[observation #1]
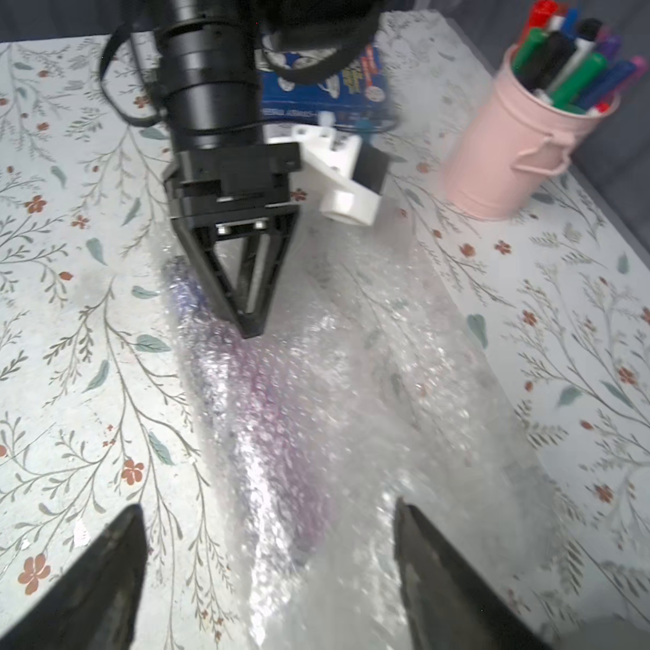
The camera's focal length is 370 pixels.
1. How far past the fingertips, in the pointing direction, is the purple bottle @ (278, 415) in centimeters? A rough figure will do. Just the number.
16
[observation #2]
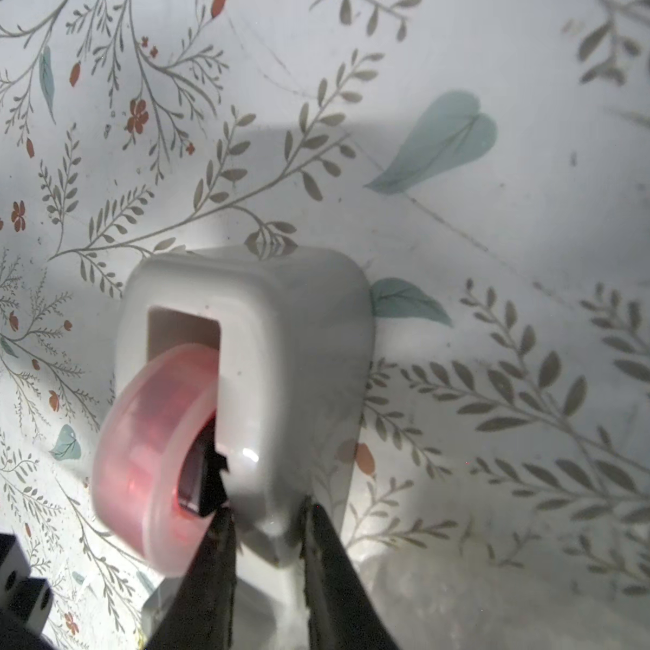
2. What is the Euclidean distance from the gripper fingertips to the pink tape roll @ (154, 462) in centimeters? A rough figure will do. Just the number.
4
